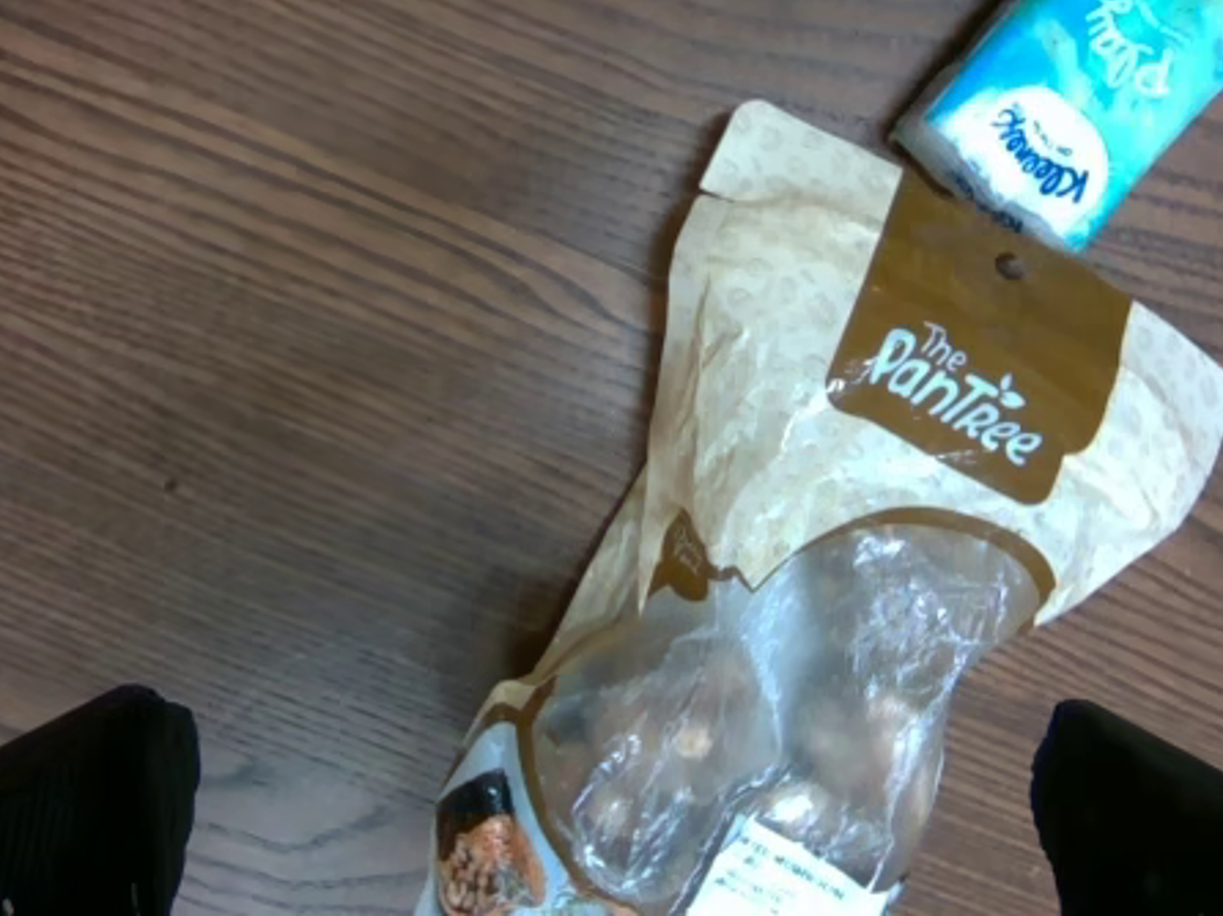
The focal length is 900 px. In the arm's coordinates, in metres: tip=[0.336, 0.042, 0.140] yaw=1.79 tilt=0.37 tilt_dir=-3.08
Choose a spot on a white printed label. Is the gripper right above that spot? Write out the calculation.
White printed label: pixel (752, 865)
Going straight down, the gripper lands at: (568, 501)
Error right in the image ≈ 0.045 m
Error up in the image ≈ -0.083 m
Image right, in the arm's axes = (cos(yaw), sin(yaw)) = (cos(1.79), sin(1.79)) = (-0.217, 0.976)
Image up, in the arm's axes = (-sin(yaw), cos(yaw)) = (-0.976, -0.217)
Move = error right × image right + error up × image up = 0.045 × (-0.217, 0.976) + (-0.083) × (-0.976, -0.217) = (0.071, 0.062) m
Goal = tip + move = (0.336, 0.042) + (0.071, 0.062) = (0.407, 0.104) m
Length of the move = √(0.071² + 0.062²) = 0.094 m
Lined up (within 0.02 m)? 0.094 ≥ 0.02, so no
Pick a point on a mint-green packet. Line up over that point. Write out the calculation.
Mint-green packet: pixel (1117, 42)
Going straight down, the gripper lands at: (568, 501)
Error right in the image ≈ 0.127 m
Error up in the image ≈ 0.115 m
Image right, in the arm's axes = (cos(yaw), sin(yaw)) = (cos(1.79), sin(1.79)) = (-0.217, 0.976)
Image up, in the arm's axes = (-sin(yaw), cos(yaw)) = (-0.976, -0.217)
Move = error right × image right + error up × image up = 0.127 × (-0.217, 0.976) + 0.115 × (-0.976, -0.217) = (-0.140, 0.099) m
Goal = tip + move = (0.336, 0.042) + (-0.140, 0.099) = (0.196, 0.141) m
Length of the move = √((-0.140)² + 0.099²) = 0.171 m
Lined up before moving (within 0.02 m)? 0.171 ≥ 0.02, so no
